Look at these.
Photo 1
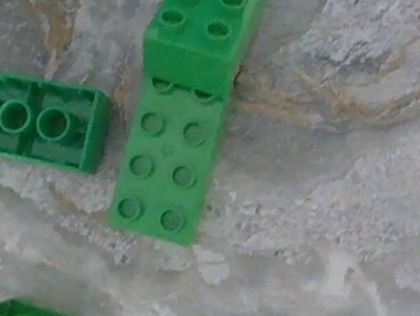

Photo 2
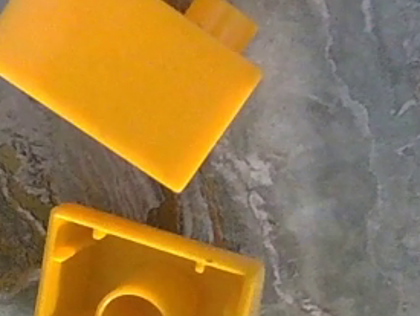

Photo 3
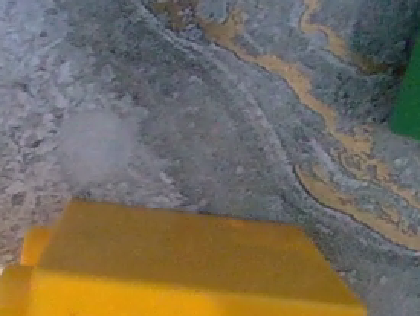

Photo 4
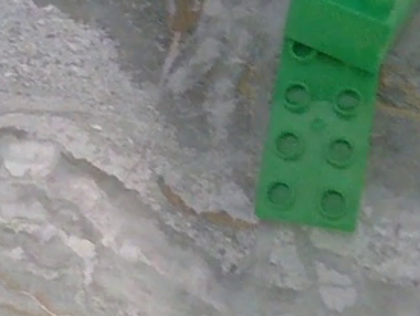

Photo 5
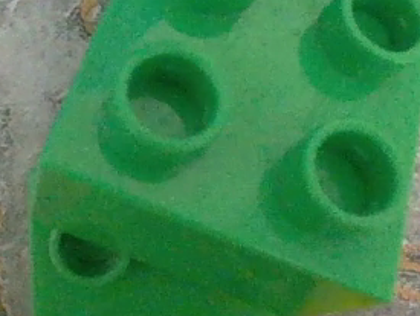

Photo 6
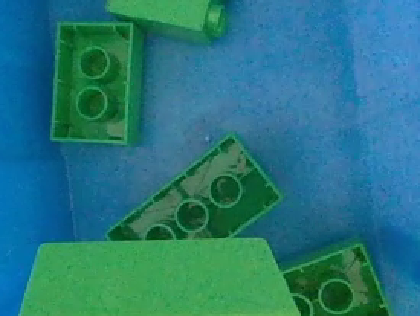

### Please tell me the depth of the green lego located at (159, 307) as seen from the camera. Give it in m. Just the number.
0.070

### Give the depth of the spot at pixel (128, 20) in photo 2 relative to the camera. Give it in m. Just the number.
0.072

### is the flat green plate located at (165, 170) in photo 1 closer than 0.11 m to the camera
No.

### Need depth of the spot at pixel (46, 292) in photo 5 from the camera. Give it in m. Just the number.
0.069

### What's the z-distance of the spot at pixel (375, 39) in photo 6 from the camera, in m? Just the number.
0.200

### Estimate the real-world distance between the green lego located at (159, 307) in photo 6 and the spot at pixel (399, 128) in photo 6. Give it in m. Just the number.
0.130

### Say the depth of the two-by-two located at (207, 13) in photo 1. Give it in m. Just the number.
0.207

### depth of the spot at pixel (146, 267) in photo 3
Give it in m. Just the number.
0.073

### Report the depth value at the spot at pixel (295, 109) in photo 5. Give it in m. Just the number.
0.055

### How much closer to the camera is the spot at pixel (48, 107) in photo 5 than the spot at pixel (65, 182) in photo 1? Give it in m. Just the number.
0.153

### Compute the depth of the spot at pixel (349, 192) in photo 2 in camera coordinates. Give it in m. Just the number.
0.111

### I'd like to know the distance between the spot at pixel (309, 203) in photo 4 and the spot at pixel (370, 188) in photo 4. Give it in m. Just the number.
0.028

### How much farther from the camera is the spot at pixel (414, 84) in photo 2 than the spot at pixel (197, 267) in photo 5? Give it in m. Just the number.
0.047

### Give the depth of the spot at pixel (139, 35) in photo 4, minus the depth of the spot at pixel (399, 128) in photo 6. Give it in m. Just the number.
0.052

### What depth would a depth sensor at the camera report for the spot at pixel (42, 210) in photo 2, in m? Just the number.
0.109

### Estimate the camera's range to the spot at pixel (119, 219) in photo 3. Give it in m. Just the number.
0.090

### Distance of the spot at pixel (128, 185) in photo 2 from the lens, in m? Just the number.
0.109

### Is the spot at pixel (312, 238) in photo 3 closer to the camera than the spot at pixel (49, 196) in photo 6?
Yes.

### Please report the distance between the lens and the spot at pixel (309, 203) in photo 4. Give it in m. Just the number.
0.191

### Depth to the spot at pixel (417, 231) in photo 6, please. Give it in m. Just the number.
0.176

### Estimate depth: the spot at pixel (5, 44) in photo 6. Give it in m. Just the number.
0.211

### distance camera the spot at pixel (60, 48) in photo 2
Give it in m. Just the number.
0.073

